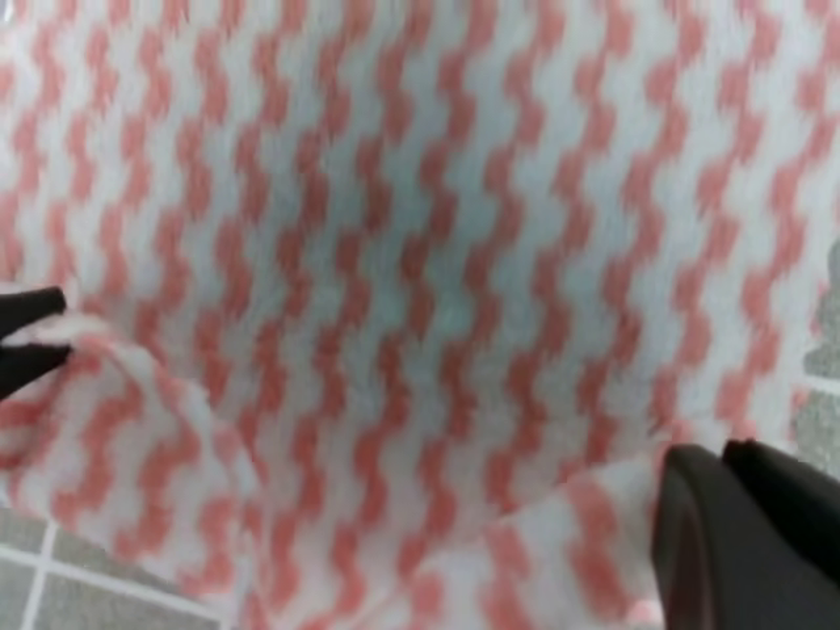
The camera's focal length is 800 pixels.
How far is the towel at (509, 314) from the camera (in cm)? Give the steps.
Actual span: about 16.2 cm
Endpoints: (68, 314), (813, 314)
Apparent span = 813 - 68 = 745 px
Distance = focal length * actual span / apparent span = 800 * 16.2 / 745 = 17.4 cm
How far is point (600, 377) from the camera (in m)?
0.166
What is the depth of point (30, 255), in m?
0.193
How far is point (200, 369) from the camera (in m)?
0.182
